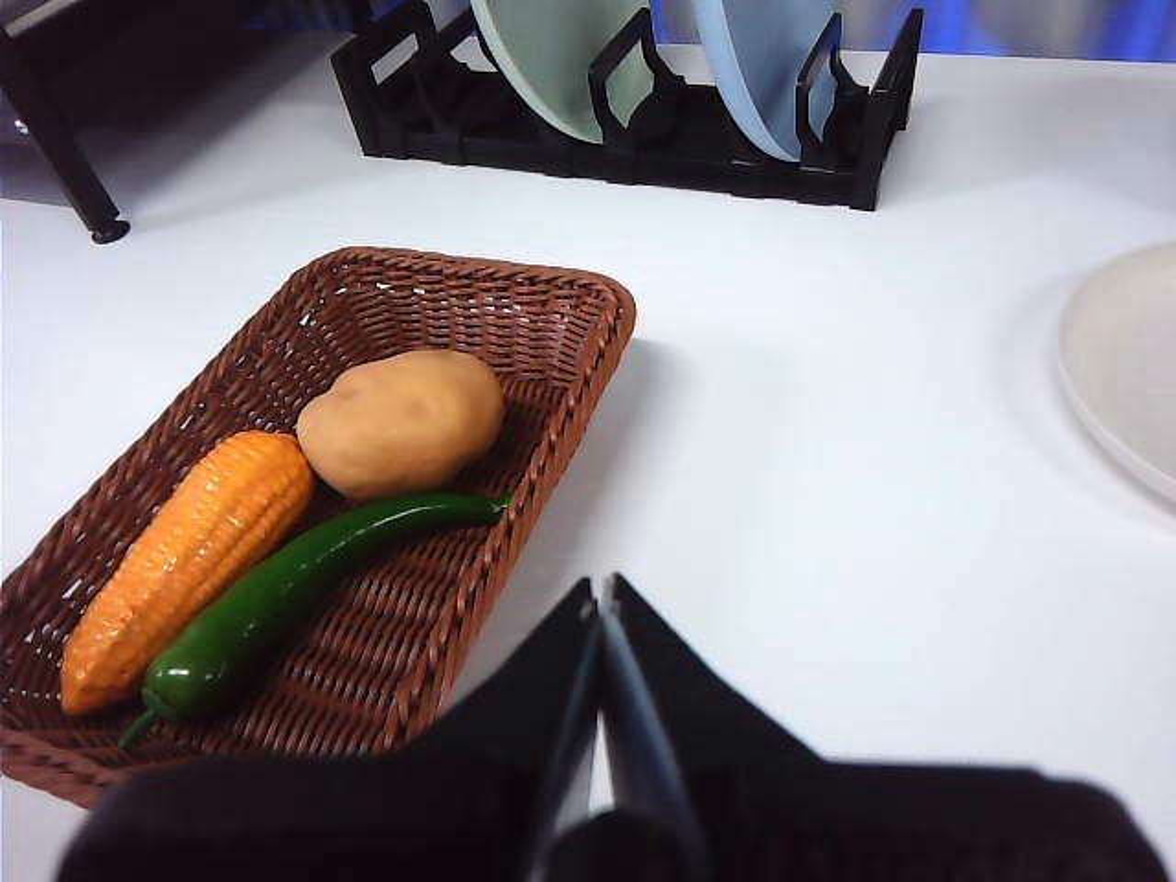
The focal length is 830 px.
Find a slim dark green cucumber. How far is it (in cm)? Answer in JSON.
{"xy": [304, 592], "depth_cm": 33.7}
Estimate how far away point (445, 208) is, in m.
0.614
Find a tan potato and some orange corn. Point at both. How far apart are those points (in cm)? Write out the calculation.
Tan potato: pixel (399, 419), depth: about 35.5 cm
Orange corn: pixel (190, 561), depth: about 33.3 cm
Offset across the image: about 9.7 cm
Depth offset = 35.5 - 33.3 = 2.2 cm
Distance = sqrt(offset across the image^2 + depth offset^2) = sqrt(9.7^2 + 2.2^2) = 9.9 cm
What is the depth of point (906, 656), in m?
0.332
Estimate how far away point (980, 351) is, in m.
0.444
